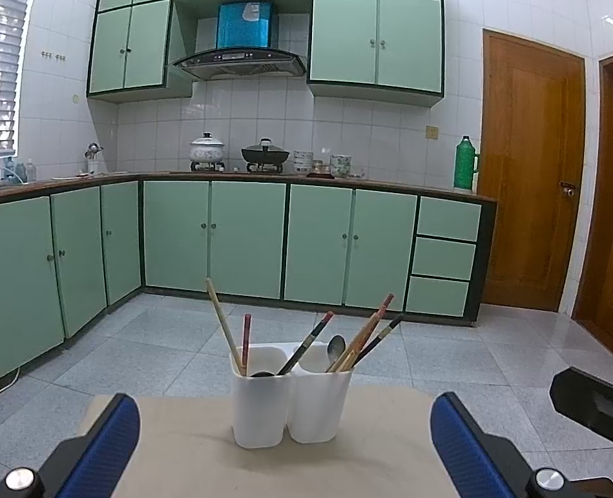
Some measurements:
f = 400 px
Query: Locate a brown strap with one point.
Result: not in the image
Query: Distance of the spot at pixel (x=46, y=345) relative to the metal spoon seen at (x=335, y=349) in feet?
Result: approx. 5.1 feet
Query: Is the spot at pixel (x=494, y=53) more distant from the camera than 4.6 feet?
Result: yes
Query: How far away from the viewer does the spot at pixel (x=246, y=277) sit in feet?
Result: approx. 7.8 feet
